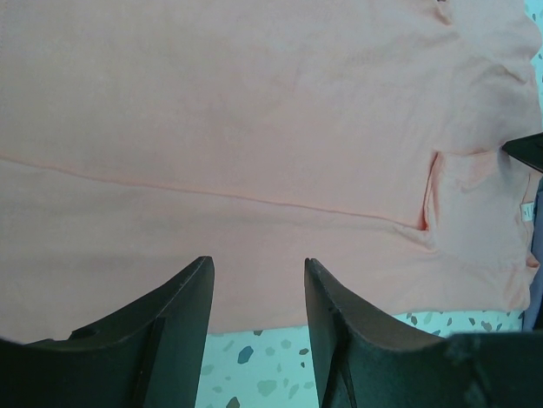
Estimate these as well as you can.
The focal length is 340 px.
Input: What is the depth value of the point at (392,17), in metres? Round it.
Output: 0.34 meters.
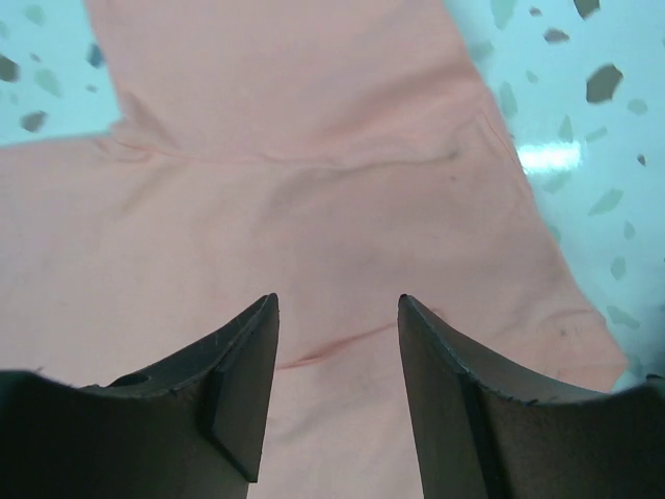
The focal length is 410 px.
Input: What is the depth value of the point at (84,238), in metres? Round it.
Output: 0.27 meters.
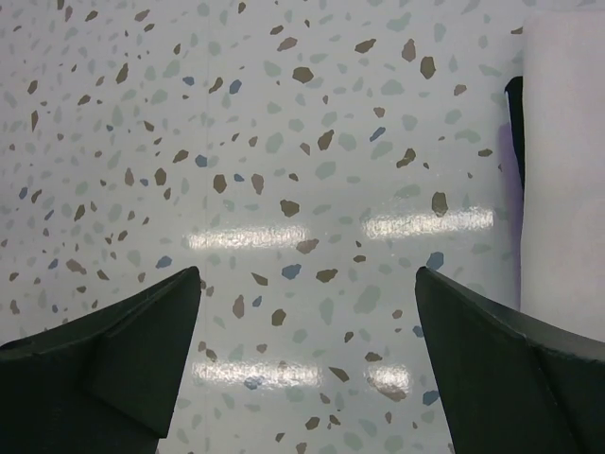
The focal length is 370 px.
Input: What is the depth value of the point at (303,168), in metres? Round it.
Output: 0.34 meters.
